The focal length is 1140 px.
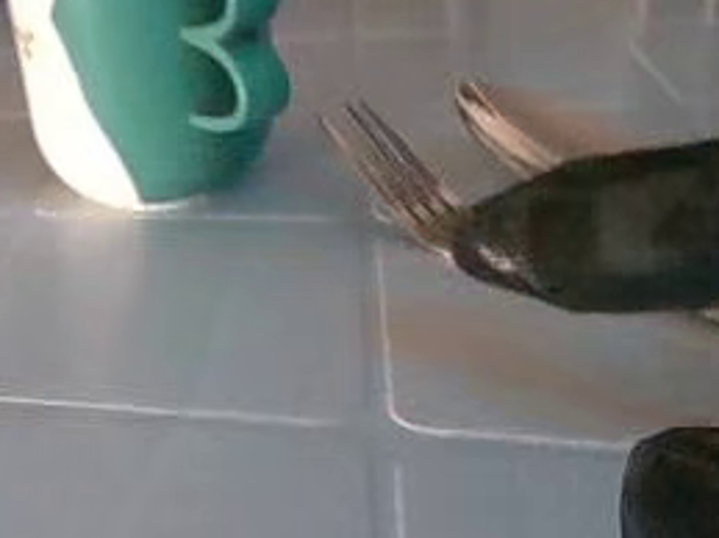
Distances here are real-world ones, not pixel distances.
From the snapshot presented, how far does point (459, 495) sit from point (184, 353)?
8.2cm

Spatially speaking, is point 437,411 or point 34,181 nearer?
point 437,411

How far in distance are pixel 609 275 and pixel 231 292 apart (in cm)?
11.0

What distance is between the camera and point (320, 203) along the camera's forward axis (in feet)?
1.11

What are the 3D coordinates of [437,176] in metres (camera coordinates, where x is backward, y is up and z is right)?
(-0.353, 0.027, 0.022)

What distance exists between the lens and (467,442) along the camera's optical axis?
224 millimetres

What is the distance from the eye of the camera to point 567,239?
21.7 centimetres

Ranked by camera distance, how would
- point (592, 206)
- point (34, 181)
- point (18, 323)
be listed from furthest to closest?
point (34, 181) > point (18, 323) > point (592, 206)

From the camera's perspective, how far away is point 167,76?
0.31 meters

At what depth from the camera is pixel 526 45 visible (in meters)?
0.48

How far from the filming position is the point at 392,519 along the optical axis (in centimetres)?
20.3

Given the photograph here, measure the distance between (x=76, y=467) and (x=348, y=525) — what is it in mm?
59

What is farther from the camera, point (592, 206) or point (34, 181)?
point (34, 181)

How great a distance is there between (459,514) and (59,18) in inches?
7.34

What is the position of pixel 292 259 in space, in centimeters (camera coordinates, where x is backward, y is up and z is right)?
(-30.7, 0.2, -1.9)

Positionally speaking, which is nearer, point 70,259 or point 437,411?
point 437,411

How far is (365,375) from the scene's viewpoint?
0.816 ft

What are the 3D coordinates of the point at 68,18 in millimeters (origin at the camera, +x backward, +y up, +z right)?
(-310, 69, -81)

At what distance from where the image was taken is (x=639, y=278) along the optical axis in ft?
0.68

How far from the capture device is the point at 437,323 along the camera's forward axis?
0.885 feet

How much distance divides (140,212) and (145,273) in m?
0.04

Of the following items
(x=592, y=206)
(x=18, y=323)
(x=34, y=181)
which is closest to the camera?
(x=592, y=206)

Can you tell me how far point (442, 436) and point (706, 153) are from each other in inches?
2.79
